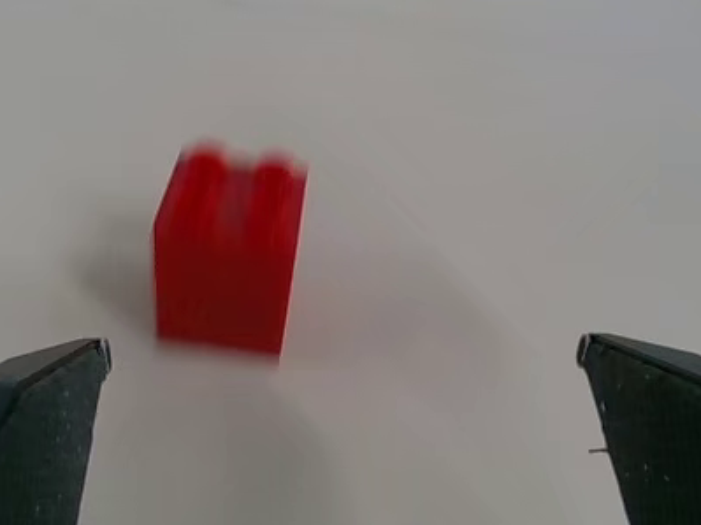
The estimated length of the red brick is 4.5 cm.
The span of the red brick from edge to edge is 3.1 cm.
